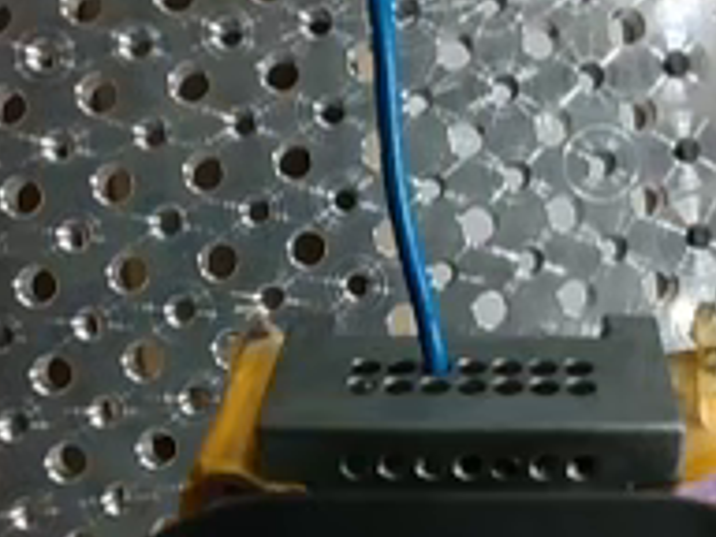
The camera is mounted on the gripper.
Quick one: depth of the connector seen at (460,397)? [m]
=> 0.109m, roughly.
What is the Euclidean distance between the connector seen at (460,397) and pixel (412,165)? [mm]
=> About 151mm.
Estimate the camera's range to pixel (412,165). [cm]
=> Looks like 25.6cm.
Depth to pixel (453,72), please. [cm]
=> It's roughly 25.7cm from the lens.
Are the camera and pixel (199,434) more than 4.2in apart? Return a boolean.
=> True
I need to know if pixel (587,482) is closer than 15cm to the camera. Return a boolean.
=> True
